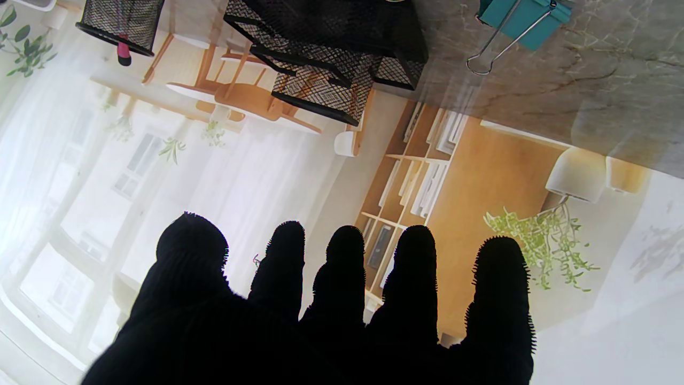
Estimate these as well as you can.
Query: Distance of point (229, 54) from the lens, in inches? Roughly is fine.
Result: roughly 26 in
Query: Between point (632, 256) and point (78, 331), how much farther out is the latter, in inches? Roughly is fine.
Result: roughly 7 in
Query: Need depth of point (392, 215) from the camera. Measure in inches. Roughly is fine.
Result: roughly 20 in
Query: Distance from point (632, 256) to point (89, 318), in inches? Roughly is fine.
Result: roughly 39 in
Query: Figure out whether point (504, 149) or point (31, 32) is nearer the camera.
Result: point (504, 149)
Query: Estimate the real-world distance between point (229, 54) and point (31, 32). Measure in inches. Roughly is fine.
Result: roughly 25 in
